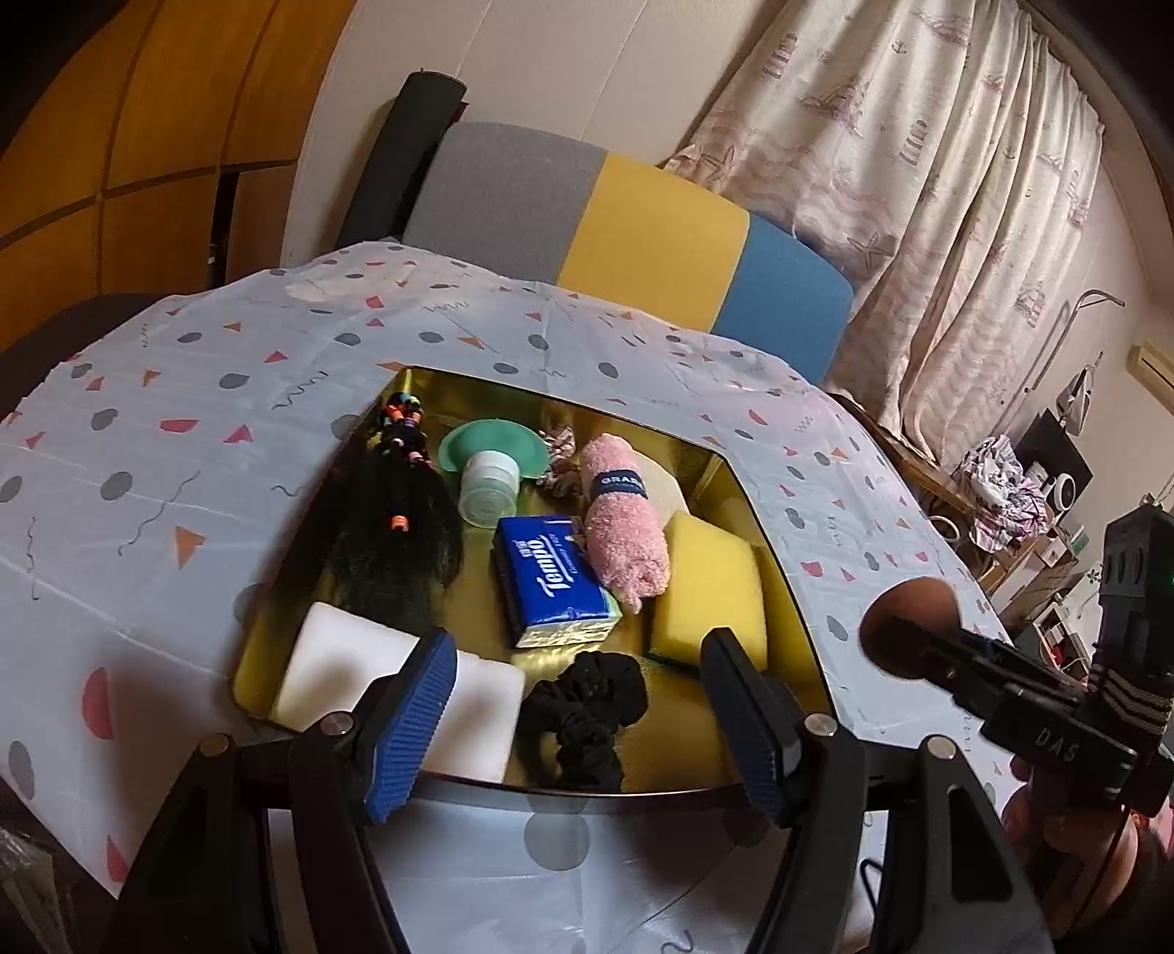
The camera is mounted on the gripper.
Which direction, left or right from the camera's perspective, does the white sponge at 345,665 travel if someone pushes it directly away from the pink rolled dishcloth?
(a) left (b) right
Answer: a
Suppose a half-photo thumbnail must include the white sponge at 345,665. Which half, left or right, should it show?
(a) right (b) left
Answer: b
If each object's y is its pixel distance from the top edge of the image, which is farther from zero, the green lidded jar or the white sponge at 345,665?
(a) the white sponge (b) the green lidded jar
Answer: a
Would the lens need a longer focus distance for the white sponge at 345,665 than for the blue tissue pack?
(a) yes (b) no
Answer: b
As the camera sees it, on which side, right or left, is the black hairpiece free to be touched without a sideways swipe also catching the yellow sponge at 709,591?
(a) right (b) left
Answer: b
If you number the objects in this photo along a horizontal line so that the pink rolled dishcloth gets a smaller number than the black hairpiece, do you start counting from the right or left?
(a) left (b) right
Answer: b
